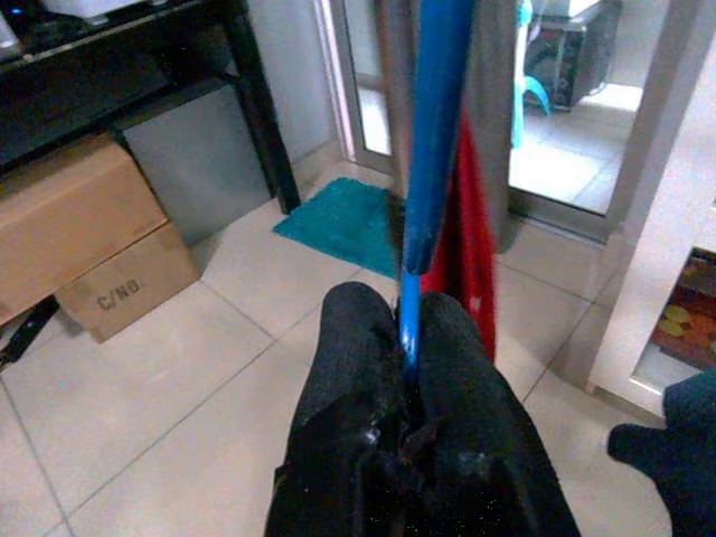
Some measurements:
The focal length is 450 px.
**How far from the camera would you say the spot at pixel [5, 332] is?**
128.1 cm

**Which sits closer to the camera, the spot at pixel [53, 222] or the spot at pixel [65, 320], in this frame?**
the spot at pixel [53, 222]

**From where this photo was taken, how far away is the spot at pixel [679, 31]?**
79.3 cm

**closer to camera: the spot at pixel [455, 82] or the spot at pixel [425, 314]?**
the spot at pixel [455, 82]

**Need depth of the spot at pixel [197, 418] from the camera.**
97.4 cm

**Q: distance between the spot at pixel [53, 222] and the spot at pixel [197, 418]?**
53.7 cm

